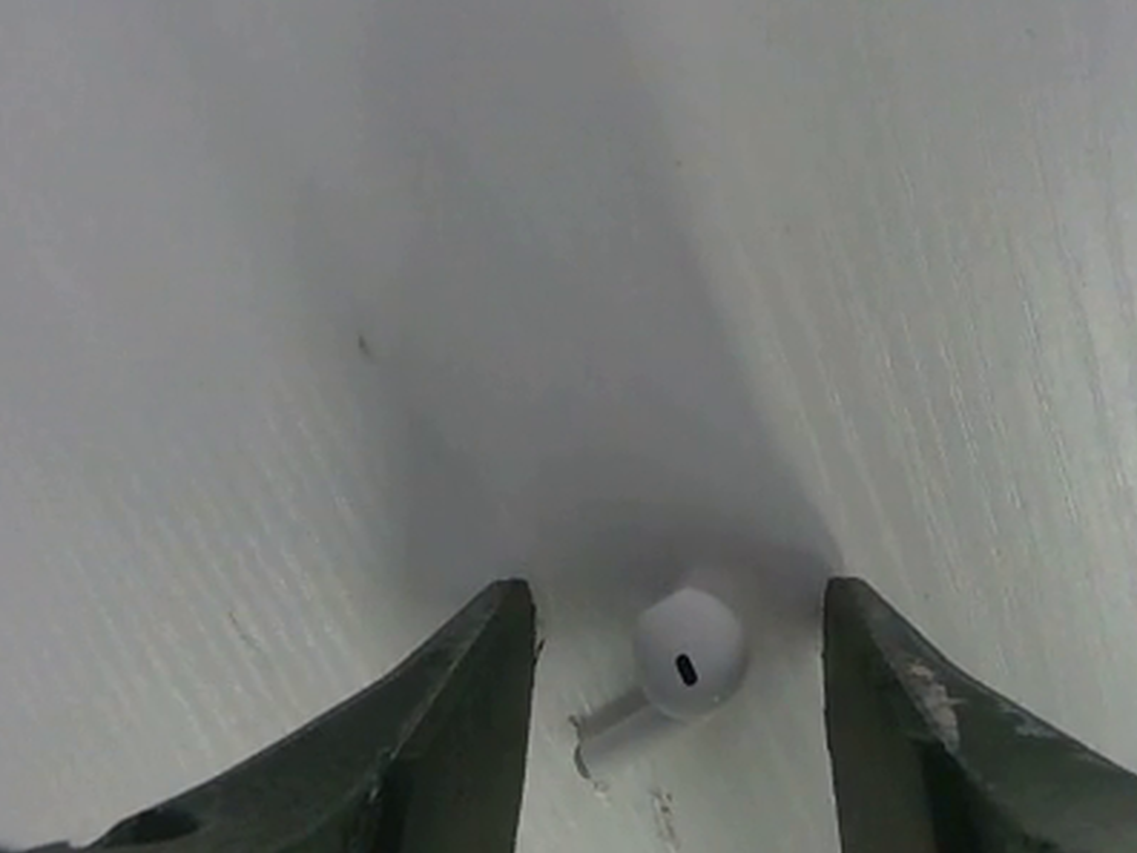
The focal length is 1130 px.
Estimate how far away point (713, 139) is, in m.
0.126
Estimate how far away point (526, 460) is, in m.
0.140
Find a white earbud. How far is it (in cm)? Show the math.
Pixel: (690, 636)
Edge pixels: (578, 727), (740, 618)
Size in the image = √((740 - 578)² + (727 - 618)²) = 195 px
True size ≈ 2.8 cm
Distance = focal length · true size / size in the image = 1130 · 2.8 / 195 = 16.2 cm
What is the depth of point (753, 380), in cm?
13.6
